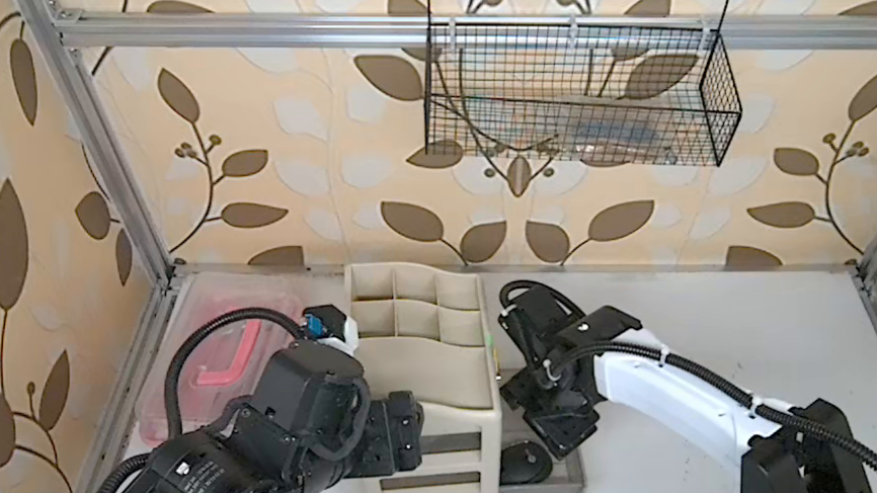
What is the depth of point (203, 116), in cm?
105.6
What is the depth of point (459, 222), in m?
1.20
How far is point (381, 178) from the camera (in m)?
1.13
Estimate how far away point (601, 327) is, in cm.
72.4
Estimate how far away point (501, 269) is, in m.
1.27
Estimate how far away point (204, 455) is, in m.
0.47
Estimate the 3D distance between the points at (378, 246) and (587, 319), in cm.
58.5
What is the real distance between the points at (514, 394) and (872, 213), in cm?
71.5
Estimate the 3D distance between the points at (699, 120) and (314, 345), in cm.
64.7
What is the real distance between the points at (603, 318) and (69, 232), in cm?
76.1
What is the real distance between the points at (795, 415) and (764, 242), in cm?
72.6
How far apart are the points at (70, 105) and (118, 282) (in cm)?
27.7
